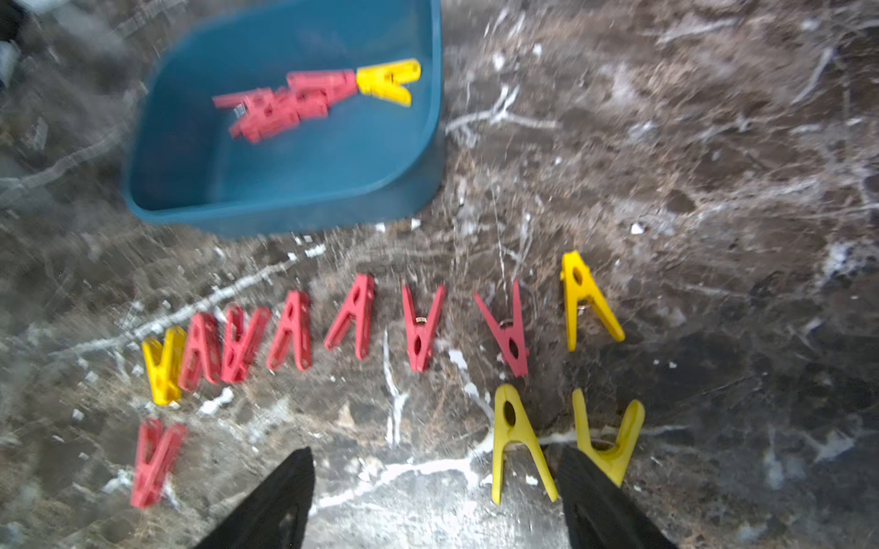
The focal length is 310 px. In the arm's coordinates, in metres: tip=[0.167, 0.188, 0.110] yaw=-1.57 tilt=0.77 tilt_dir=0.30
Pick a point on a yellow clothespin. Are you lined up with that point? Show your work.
Yellow clothespin: pixel (514, 429)
Where the gripper would land if lowered straight down: (482, 415)
Offset right in the picture ~ 0.020 m
Offset up in the picture ~ -0.004 m
Picture right, in the arm's axes = (cos(yaw), sin(yaw)) = (cos(-1.57), sin(-1.57)) = (0.001, -1.000)
Picture up, in the arm's axes = (-sin(yaw), cos(yaw)) = (1.000, 0.001)
Move = offset right * picture right + offset up * picture up = 0.020 * (0.001, -1.000) + (-0.004) * (1.000, 0.001) = (-0.004, -0.020) m
Goal = tip + move = (0.167, 0.188) + (-0.004, -0.020) = (0.163, 0.168) m
Length of the move = sqrt((-0.004)**2 + (-0.020)**2) = 0.02040 m
Lined up (within 0.02 m)? 0.02040 >= 0.02, so no
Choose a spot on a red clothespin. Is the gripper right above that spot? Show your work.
Red clothespin: pixel (511, 336)
Where the gripper would land if lowered straight down: (482, 415)
Offset right in the picture ~ 0.020 m
Offset up in the picture ~ 0.044 m
Picture right, in the arm's axes = (cos(yaw), sin(yaw)) = (cos(-1.57), sin(-1.57)) = (0.001, -1.000)
Picture up, in the arm's axes = (-sin(yaw), cos(yaw)) = (1.000, 0.001)
Move = offset right * picture right + offset up * picture up = 0.020 * (0.001, -1.000) + 0.044 * (1.000, 0.001) = (0.044, -0.020) m
Goal = tip + move = (0.167, 0.188) + (0.044, -0.020) = (0.211, 0.168) m
Length of the move = sqrt(0.044**2 + (-0.020)**2) = 0.048 m
Lined up (within 0.02 m)? 0.048 >= 0.02, so no
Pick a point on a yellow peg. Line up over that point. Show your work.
Yellow peg: pixel (611, 460)
Where the gripper would land if lowered straight down: (482, 415)
Offset right in the picture ~ 0.068 m
Offset up in the picture ~ -0.016 m
Picture right, in the arm's axes = (cos(yaw), sin(yaw)) = (cos(-1.57), sin(-1.57)) = (0.001, -1.000)
Picture up, in the arm's axes = (-sin(yaw), cos(yaw)) = (1.000, 0.001)
Move = offset right * picture right + offset up * picture up = 0.068 * (0.001, -1.000) + (-0.016) * (1.000, 0.001) = (-0.016, -0.068) m
Goal = tip + move = (0.167, 0.188) + (-0.016, -0.068) = (0.151, 0.120) m
Length of the move = sqrt((-0.016)**2 + (-0.068)**2) = 0.070 m
Already lined up (within 0.02 m)? 0.070 >= 0.02, so no
